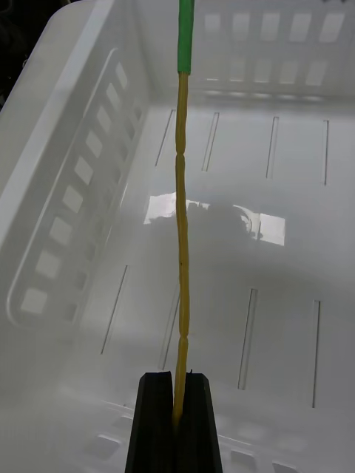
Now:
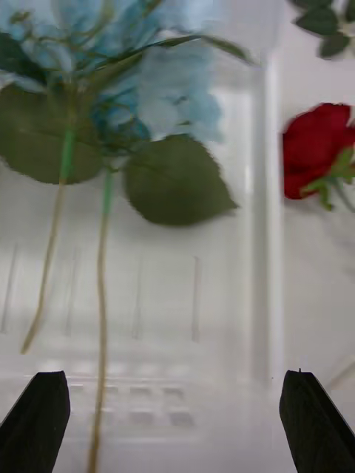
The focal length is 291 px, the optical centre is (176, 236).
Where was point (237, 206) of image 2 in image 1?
out of view
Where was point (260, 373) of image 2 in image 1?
out of view
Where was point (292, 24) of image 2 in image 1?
out of view
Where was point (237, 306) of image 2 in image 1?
out of view
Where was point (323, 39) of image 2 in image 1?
out of view
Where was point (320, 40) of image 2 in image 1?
out of view
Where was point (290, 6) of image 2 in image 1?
out of view
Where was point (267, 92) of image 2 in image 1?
out of view
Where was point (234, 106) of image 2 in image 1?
out of view
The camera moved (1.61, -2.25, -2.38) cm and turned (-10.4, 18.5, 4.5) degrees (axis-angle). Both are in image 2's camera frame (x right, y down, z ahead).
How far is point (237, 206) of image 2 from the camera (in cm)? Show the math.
Match in image 1: out of view, so can't triangulate
Estimated depth: about 29.3 cm
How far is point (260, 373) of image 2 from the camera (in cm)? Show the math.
Match in image 1: out of view, so can't triangulate
Estimated depth: about 26.9 cm
